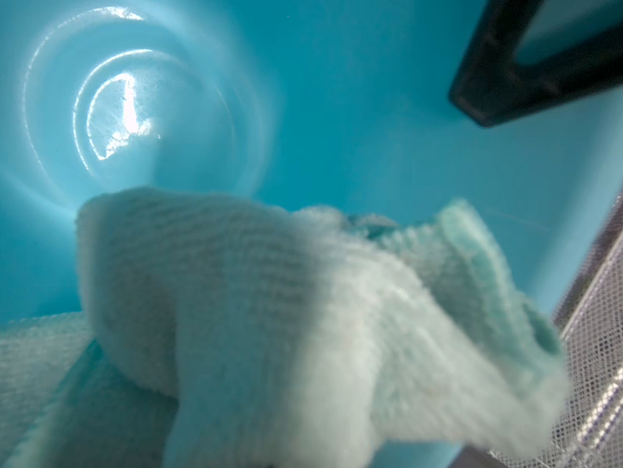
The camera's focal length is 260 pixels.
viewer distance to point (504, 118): 0.073 m
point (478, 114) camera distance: 0.074 m
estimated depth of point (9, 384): 0.067 m
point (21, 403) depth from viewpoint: 0.066 m
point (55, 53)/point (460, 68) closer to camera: point (460, 68)
